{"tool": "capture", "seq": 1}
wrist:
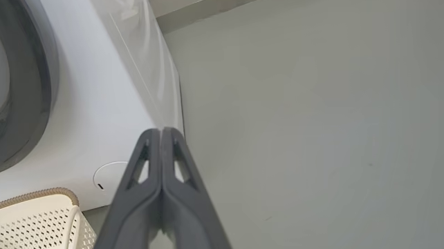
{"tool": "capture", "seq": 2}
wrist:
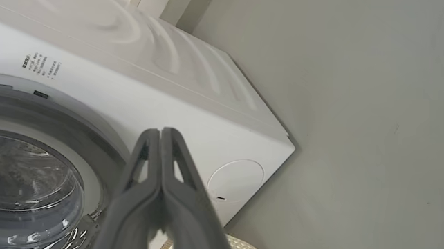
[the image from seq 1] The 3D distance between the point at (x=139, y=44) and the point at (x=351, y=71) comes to 0.426 m.
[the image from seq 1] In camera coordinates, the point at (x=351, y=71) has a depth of 0.720 m.
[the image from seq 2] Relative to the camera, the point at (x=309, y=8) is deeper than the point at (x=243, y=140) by 0.146 m.
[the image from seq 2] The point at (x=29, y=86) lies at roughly 0.388 m from the camera.
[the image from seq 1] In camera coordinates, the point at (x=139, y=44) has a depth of 0.535 m.
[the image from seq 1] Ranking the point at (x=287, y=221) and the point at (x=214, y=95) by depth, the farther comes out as the point at (x=214, y=95).
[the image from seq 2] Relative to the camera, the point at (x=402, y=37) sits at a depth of 0.524 m.
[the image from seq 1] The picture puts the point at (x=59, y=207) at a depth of 0.564 m.
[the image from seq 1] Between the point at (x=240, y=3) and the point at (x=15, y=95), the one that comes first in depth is the point at (x=15, y=95).
